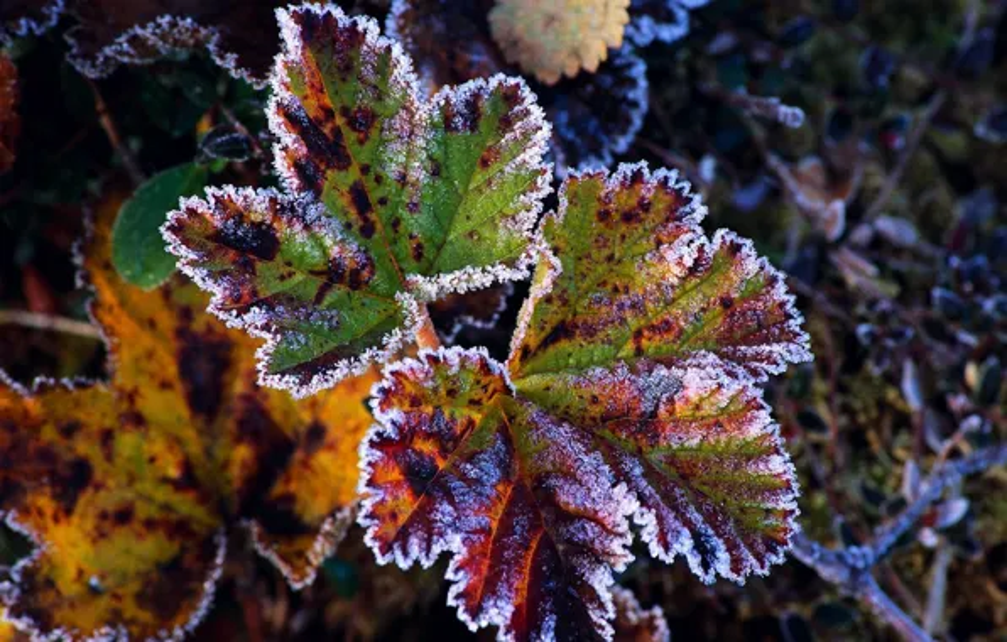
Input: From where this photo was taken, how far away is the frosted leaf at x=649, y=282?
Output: 17.0 cm
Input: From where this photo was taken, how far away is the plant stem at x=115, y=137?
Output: 21.5 cm
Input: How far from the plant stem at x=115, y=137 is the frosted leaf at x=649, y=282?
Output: 9.3 cm
